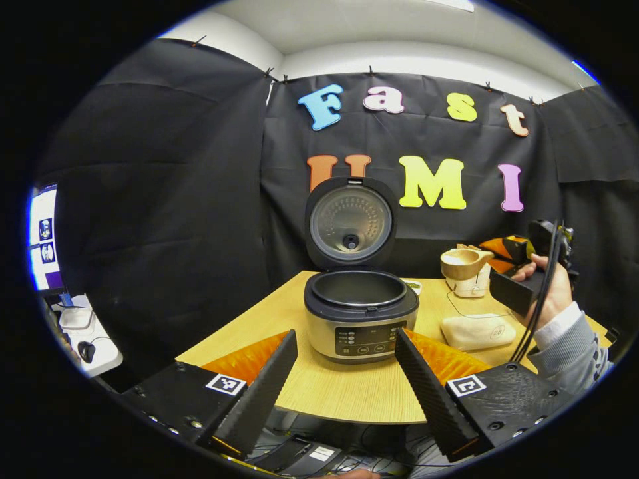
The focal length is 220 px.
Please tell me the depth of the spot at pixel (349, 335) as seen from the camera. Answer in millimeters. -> I'd estimate 306 mm.
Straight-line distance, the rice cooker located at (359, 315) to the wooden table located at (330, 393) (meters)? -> The distance is about 0.167 m.
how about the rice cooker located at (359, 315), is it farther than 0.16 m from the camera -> Yes
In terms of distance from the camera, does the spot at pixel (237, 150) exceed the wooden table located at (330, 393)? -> Yes
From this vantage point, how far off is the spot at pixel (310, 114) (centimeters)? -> It's roughly 100.7 cm from the lens.
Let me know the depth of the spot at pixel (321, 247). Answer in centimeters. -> The depth is 49.6 cm.
